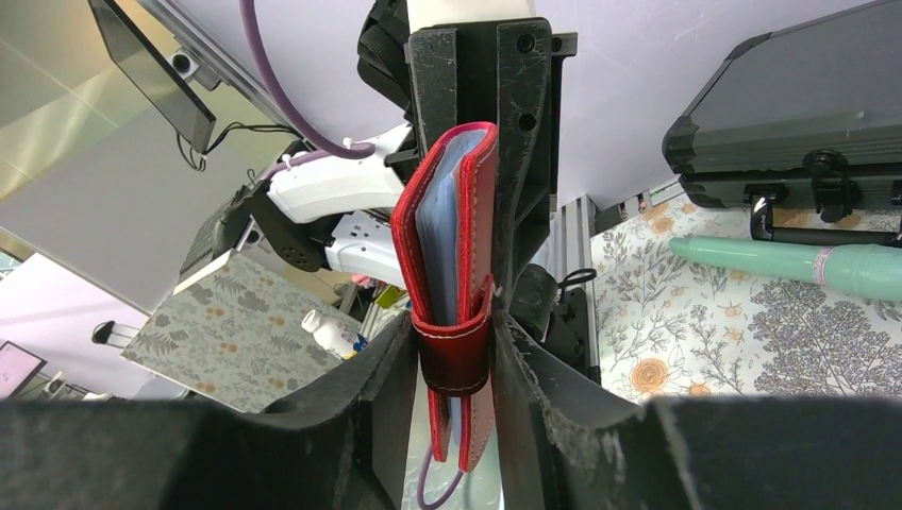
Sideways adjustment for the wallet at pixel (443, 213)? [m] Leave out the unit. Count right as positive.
-0.002
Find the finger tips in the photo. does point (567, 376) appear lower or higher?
lower
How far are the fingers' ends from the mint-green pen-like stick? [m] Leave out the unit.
0.393
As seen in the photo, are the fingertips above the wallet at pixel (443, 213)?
no
